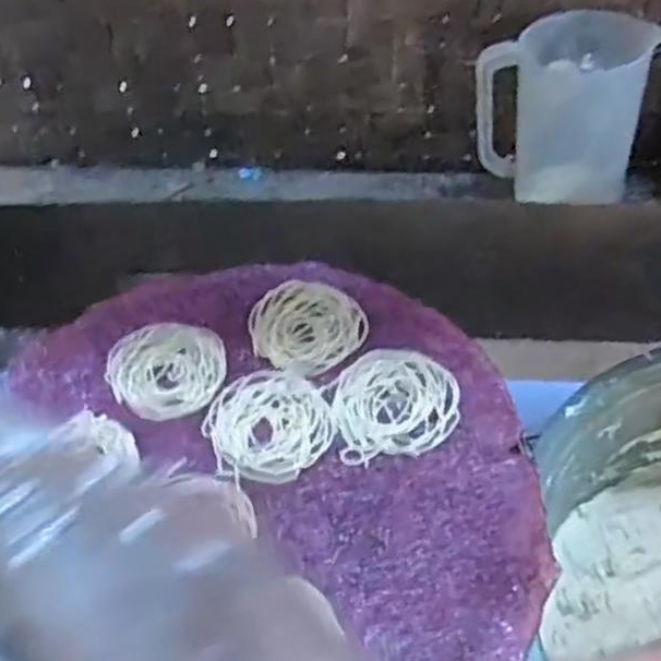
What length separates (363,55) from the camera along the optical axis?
732mm

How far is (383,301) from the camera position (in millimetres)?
546

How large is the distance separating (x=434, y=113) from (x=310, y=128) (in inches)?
5.18

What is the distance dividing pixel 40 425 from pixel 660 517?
22.54 inches

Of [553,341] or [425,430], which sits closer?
[425,430]

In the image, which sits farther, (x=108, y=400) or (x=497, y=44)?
(x=497, y=44)

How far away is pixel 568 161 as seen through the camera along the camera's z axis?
742 mm

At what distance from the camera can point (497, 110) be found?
27.60 inches

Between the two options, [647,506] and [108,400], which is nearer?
[108,400]

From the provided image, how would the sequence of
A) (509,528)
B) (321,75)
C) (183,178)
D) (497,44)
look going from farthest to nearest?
(183,178) → (321,75) → (497,44) → (509,528)

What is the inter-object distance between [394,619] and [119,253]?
49.2 cm

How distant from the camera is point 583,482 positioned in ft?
1.993

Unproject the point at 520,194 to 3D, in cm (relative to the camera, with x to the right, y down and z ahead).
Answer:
(19.3, -13.8, 77.6)

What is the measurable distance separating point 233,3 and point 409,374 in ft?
1.333

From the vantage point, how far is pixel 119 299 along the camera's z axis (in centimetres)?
55.8

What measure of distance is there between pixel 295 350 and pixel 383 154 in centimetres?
36.7

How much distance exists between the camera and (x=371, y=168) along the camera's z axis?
83.8 cm

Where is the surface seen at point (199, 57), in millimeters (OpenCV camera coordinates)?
(-130, -270, 743)

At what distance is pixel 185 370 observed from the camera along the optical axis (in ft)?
1.711

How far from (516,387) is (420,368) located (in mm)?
265

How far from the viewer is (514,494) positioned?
451 mm

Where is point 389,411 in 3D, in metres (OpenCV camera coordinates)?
(0.039, 0.053, 0.498)

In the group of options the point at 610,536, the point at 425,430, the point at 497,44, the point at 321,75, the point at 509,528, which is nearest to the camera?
the point at 509,528
